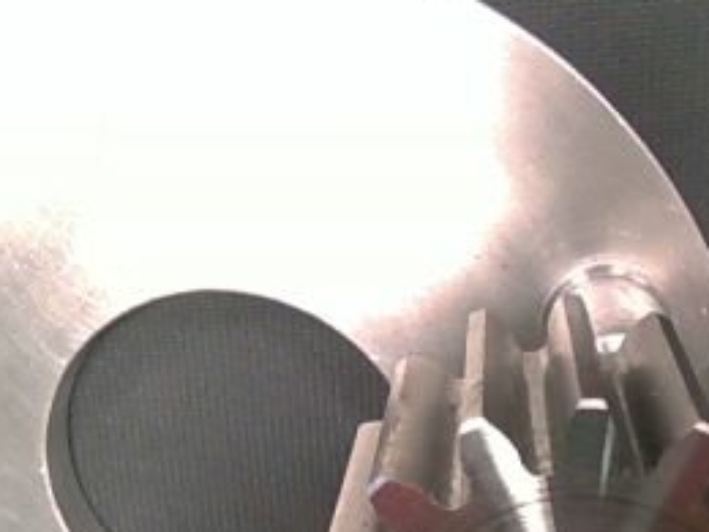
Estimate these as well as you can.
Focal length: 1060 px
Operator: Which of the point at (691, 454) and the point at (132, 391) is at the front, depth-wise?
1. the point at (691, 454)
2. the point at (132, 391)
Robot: 1. the point at (691, 454)
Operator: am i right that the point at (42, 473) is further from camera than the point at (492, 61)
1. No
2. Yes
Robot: 2. Yes
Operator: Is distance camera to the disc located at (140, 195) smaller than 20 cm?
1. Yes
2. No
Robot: 1. Yes
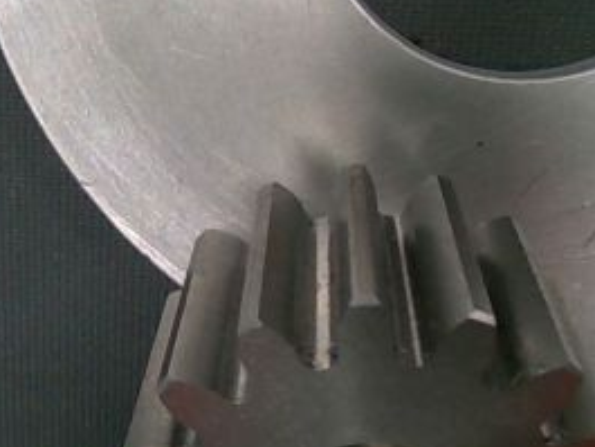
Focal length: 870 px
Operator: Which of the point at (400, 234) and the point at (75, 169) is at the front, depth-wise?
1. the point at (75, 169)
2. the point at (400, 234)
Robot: 2. the point at (400, 234)
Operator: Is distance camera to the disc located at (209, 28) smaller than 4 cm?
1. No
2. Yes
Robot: 1. No
